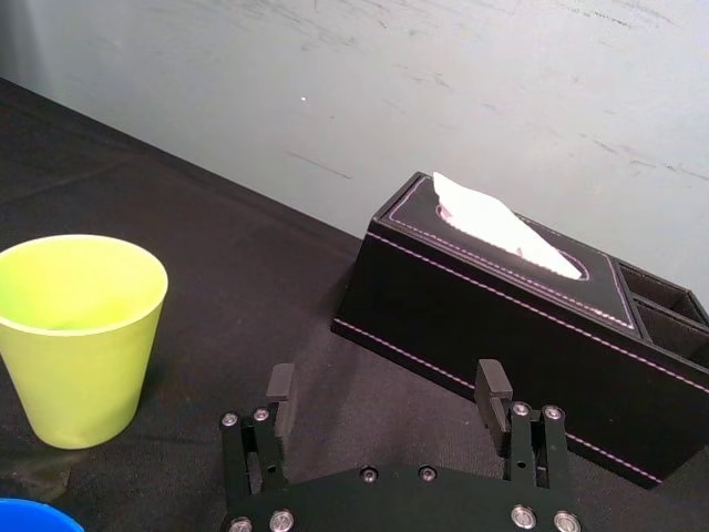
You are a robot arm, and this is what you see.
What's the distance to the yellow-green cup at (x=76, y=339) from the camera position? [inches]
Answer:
Close to 6.0 inches.
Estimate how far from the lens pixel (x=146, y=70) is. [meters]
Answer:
0.737 meters or so.
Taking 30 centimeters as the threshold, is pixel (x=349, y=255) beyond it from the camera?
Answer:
yep
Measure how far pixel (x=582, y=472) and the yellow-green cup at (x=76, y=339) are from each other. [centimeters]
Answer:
29.4 centimeters
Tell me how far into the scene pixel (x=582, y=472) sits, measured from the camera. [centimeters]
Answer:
27.9 centimeters or so.
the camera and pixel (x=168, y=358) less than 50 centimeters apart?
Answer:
yep
